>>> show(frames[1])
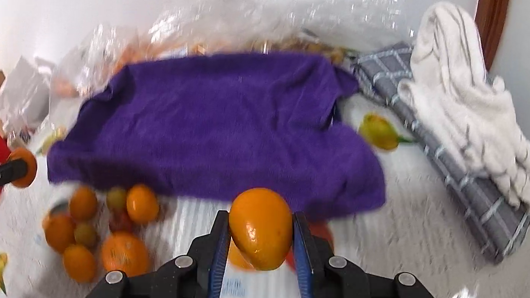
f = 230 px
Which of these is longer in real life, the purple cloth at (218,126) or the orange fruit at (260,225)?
the purple cloth
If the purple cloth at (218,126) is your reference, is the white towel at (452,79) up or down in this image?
up
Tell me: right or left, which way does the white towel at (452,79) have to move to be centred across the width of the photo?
left
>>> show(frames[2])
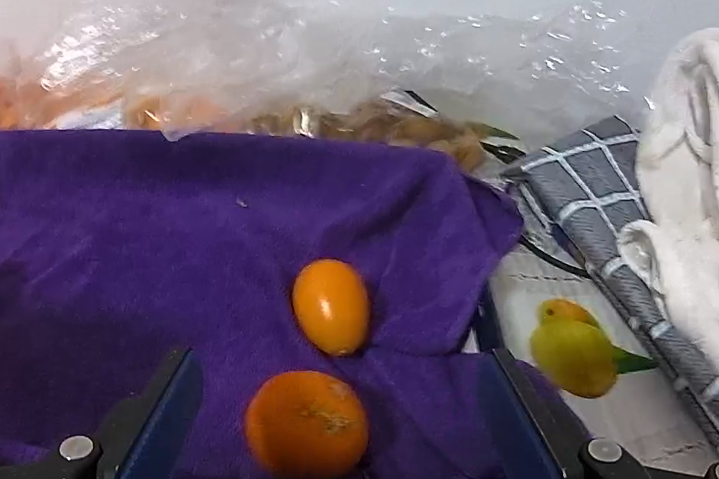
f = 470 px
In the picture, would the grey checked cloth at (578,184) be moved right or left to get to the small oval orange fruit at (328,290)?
left
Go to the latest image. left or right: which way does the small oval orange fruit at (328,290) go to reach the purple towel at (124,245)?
left
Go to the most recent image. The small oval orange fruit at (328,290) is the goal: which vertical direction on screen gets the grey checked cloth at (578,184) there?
down
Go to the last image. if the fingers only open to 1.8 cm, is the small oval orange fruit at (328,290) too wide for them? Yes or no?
yes
